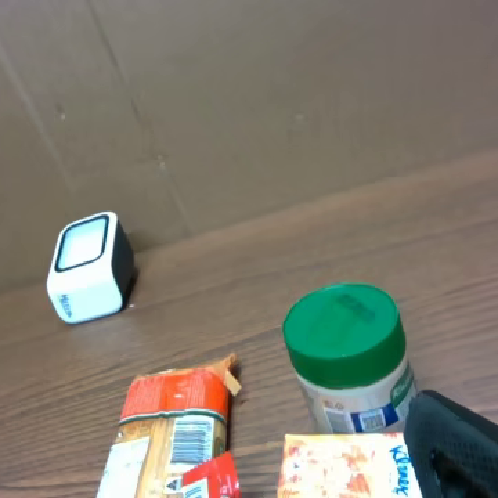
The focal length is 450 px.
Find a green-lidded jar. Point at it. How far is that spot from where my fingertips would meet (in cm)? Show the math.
Where the fingertips would meet: pixel (192, 412), depth ≈ 9.5 cm
Green-lidded jar: pixel (343, 331), depth ≈ 24.7 cm
Forward = object depth - fingertip depth = 24.7 - 9.5 = 15.2 cm
Right of the fingertips ≈ 8.3 cm
Down from the fingertips ≈ 1.2 cm
Distance = √(forward² + right² + down²) = √(15.2² + 8.3² + 1.2²) = 17.4 cm
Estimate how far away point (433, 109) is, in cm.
53.4
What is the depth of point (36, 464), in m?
0.368
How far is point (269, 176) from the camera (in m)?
0.603
